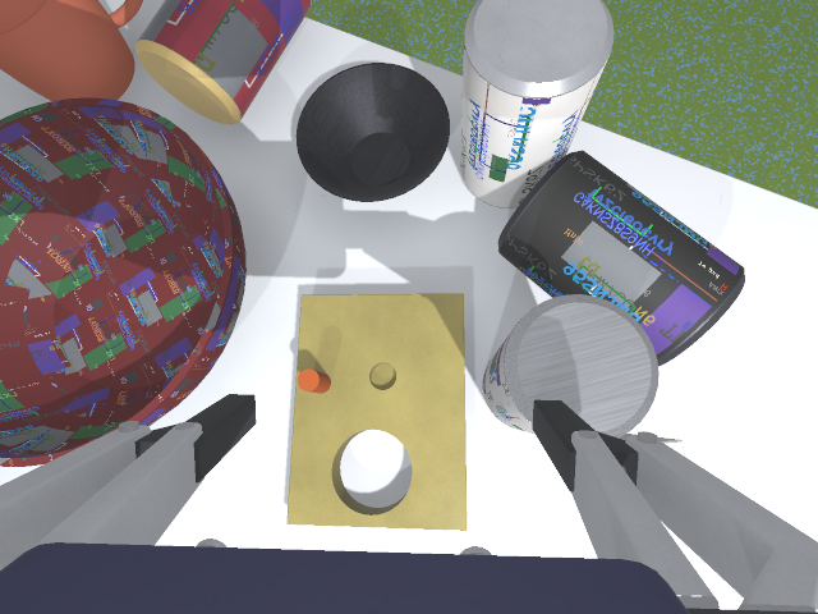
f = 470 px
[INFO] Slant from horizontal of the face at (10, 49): 90 degrees
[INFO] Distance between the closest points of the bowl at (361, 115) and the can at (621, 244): 2.3 inches
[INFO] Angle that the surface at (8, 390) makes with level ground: 57 degrees
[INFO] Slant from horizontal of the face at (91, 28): 88 degrees
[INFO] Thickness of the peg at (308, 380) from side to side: 0.5 inches
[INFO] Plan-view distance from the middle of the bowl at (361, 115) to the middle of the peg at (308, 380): 6.4 inches
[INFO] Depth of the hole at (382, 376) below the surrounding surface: 0.3 inches
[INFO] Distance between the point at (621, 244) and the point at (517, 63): 3.9 inches
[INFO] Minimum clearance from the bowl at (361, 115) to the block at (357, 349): 2.2 inches
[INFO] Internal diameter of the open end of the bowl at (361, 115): 3.8 inches
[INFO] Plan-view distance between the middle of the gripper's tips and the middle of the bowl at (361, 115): 7.0 inches
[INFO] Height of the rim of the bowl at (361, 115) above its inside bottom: 1.4 inches
